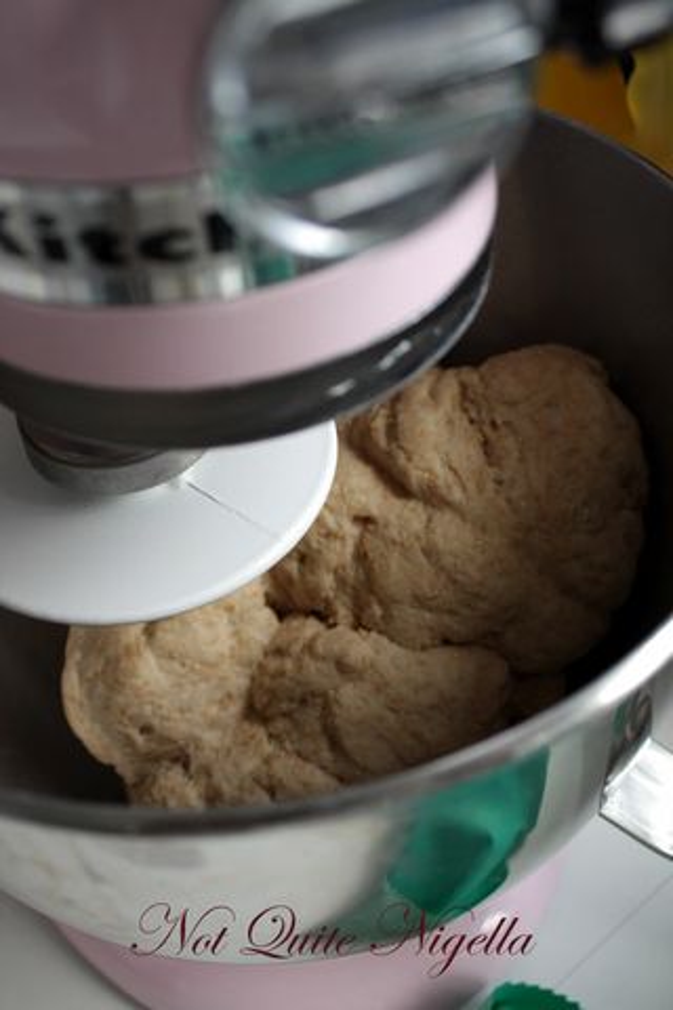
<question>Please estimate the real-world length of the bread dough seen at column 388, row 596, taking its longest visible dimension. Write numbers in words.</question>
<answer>nineteen centimetres</answer>
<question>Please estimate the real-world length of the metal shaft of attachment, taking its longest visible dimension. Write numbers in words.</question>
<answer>four centimetres</answer>
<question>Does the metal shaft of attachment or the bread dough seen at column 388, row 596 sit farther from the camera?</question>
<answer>the bread dough</answer>
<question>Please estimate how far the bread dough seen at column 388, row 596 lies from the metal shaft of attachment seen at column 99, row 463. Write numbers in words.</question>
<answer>thirteen centimetres</answer>
